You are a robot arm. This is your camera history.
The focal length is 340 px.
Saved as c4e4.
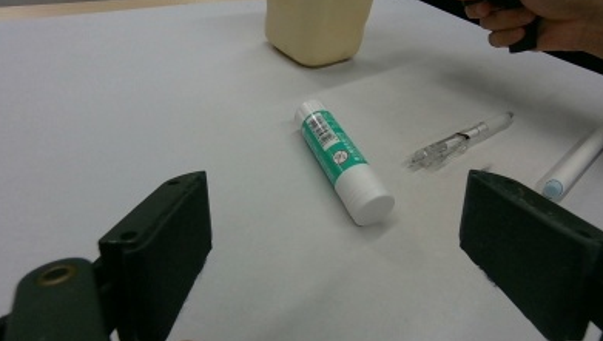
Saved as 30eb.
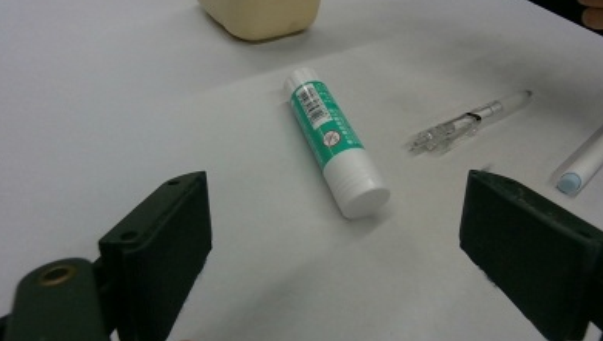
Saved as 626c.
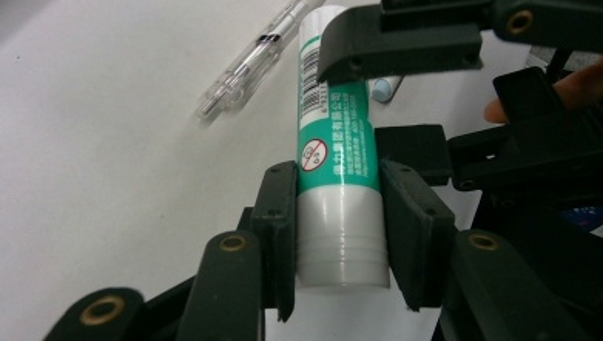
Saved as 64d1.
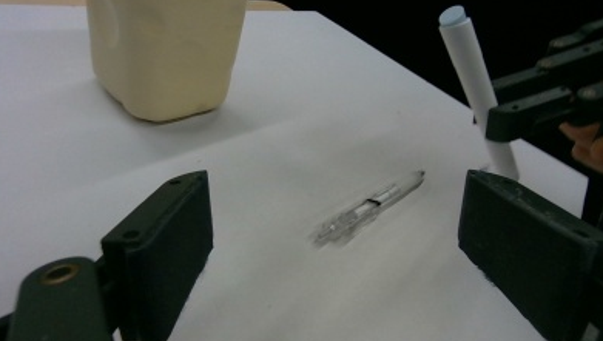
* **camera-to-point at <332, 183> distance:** 27 cm
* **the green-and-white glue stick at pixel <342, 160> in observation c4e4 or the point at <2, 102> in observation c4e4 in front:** the green-and-white glue stick at pixel <342, 160> in observation c4e4
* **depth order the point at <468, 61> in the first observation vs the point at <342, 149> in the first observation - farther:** the point at <468, 61> in the first observation
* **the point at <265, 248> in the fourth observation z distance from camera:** 20 cm
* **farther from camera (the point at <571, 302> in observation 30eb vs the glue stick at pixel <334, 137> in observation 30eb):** the glue stick at pixel <334, 137> in observation 30eb
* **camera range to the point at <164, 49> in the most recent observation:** 21 cm
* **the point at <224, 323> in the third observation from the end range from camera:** 13 cm
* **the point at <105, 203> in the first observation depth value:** 18 cm
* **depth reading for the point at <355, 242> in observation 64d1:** 23 cm
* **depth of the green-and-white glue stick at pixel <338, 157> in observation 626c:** 8 cm
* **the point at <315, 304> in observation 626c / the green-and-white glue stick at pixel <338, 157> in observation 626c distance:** 10 cm
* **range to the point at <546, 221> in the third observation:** 21 cm
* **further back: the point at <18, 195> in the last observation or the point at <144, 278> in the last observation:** the point at <18, 195> in the last observation
